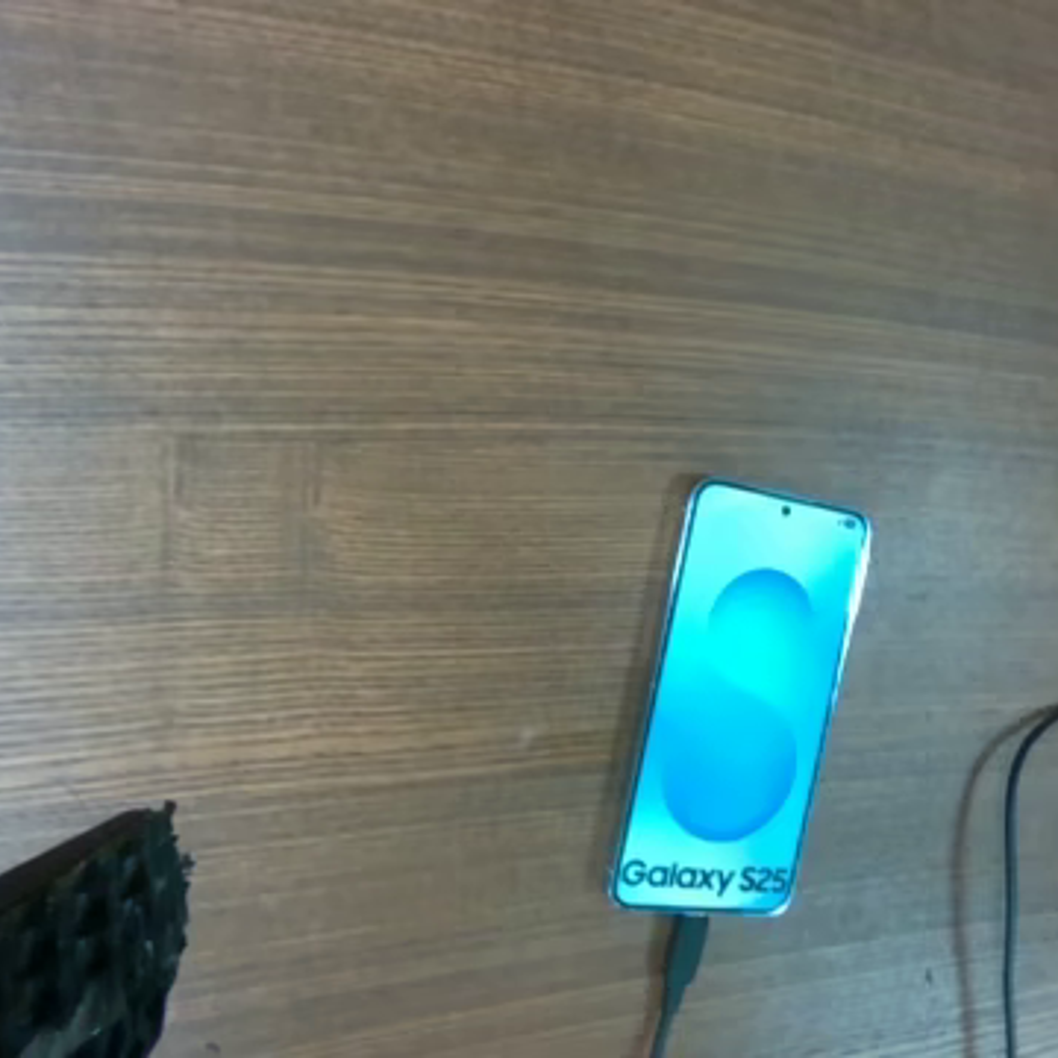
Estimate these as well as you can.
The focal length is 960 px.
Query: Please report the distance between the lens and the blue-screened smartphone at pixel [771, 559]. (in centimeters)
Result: Looks like 32.4 centimeters.
